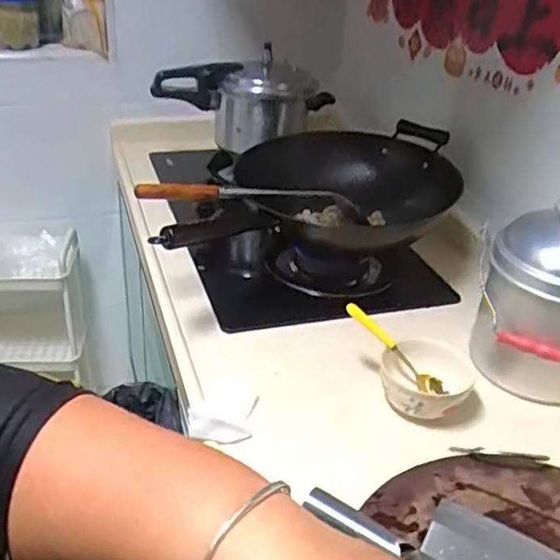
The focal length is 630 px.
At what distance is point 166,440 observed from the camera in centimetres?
27.8

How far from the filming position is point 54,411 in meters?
0.281

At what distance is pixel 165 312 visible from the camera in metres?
0.947

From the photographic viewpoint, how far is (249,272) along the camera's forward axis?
5.285ft

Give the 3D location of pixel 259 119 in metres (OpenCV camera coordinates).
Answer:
(-0.050, -0.377, 1.491)

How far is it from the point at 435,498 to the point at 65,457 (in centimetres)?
47.8

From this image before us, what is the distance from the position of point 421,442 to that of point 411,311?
1.059 ft

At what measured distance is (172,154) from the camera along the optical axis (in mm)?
1761

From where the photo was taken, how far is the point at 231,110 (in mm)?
1500

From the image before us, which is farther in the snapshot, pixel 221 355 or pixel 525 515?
pixel 221 355

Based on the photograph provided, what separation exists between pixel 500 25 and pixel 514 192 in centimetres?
35.3

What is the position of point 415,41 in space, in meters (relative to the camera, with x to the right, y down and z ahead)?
(0.315, -0.559, 1.511)

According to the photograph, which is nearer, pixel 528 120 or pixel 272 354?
pixel 272 354

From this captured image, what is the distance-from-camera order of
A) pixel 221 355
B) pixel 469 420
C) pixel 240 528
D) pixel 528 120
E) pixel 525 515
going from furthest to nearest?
1. pixel 528 120
2. pixel 221 355
3. pixel 469 420
4. pixel 525 515
5. pixel 240 528

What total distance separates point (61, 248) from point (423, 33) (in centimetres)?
105.5

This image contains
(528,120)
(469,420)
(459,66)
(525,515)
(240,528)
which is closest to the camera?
(240,528)

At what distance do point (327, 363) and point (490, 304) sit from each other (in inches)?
9.34

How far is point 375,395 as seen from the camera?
82.3 cm

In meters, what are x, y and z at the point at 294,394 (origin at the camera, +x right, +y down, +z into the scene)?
(0.019, 0.154, 0.843)

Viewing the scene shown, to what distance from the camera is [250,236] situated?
5.075ft

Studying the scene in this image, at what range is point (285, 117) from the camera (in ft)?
4.975

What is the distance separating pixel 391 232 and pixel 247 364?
0.987 feet

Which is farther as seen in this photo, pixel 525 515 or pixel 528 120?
pixel 528 120
